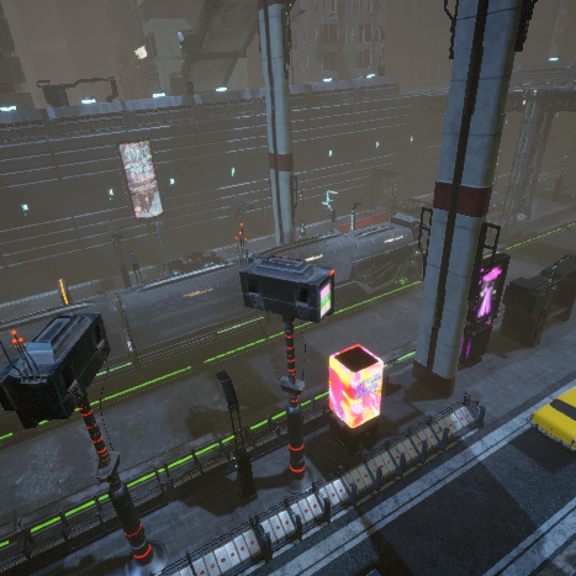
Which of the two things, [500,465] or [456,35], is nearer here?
[456,35]

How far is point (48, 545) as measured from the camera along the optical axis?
13.0 meters

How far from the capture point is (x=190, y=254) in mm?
35689

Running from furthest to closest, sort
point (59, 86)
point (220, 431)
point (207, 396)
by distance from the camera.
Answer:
point (59, 86) → point (207, 396) → point (220, 431)

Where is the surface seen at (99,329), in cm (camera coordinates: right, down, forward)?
(-495, 111, 998)

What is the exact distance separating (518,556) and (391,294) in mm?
20359

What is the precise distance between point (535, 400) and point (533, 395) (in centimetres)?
35

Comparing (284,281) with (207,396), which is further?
(207,396)

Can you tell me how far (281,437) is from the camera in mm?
17142

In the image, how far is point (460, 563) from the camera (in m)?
12.9

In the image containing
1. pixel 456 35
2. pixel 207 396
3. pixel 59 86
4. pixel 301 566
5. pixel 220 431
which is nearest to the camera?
pixel 301 566

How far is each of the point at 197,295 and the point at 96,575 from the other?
47.8 ft

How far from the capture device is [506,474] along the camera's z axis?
15.8 meters

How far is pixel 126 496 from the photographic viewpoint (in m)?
11.4

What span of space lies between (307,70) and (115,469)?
5914cm

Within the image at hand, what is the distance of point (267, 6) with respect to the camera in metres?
23.3

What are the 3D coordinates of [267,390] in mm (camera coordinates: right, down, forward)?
(-1260, 5931, 22411)

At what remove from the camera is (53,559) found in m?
13.1

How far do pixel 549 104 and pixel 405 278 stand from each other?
21.5m

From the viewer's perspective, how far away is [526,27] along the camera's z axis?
42.5 feet

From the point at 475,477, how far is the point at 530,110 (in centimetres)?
3712

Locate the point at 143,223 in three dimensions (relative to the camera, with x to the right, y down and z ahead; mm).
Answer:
(-13399, -5841, 35957)

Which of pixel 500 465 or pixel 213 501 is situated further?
pixel 500 465
